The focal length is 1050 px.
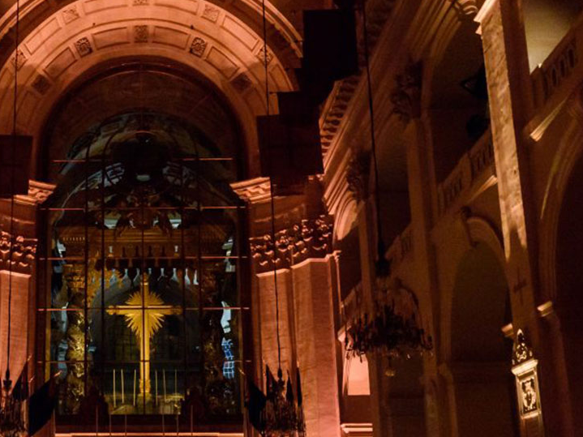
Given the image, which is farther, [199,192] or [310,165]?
[199,192]

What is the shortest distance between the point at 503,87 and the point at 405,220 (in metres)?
8.08

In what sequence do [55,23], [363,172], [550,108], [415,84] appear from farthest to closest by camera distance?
[55,23], [363,172], [415,84], [550,108]

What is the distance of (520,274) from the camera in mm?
12426

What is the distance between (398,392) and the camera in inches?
752

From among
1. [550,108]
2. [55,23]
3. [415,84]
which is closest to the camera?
[550,108]

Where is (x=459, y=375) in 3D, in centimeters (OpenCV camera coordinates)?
(225, 216, 1509)

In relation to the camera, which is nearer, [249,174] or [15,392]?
[15,392]

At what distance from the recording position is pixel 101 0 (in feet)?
80.4

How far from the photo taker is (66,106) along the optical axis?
26.9 m

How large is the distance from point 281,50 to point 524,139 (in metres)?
12.6

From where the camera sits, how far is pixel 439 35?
1553cm

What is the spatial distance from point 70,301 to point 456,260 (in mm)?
13640

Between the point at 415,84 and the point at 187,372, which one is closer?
the point at 415,84

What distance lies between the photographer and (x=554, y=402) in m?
11.7

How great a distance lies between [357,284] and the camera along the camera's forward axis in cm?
2228

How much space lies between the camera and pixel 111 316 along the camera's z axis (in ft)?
87.6

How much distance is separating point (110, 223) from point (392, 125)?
10.8 metres

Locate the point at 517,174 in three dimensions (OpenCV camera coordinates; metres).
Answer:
(2.49, -0.49, 12.41)

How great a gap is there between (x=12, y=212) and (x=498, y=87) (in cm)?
1545

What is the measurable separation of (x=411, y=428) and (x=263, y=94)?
32.9 ft

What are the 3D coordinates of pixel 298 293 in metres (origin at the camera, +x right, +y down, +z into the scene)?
(0.13, 1.76, 25.02)

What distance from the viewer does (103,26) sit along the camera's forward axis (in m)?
25.6
